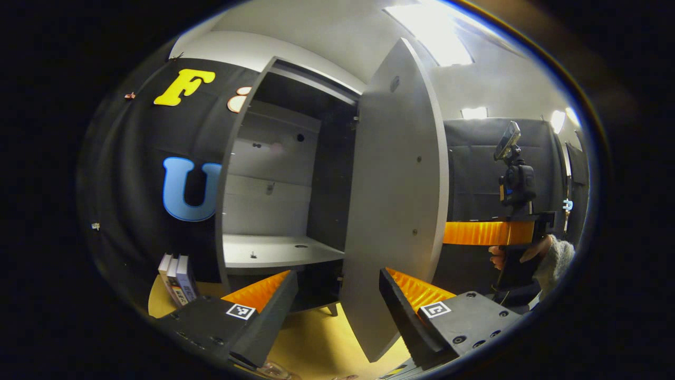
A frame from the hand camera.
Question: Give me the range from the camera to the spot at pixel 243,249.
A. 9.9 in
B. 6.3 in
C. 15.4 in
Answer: C

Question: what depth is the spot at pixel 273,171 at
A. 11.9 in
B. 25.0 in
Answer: B

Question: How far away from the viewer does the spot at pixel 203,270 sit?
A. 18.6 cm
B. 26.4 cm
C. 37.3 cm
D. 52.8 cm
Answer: D

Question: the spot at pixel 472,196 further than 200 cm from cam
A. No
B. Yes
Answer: A

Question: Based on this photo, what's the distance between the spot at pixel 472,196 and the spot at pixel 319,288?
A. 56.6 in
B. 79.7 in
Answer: A

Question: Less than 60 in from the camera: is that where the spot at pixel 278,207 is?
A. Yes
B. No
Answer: A

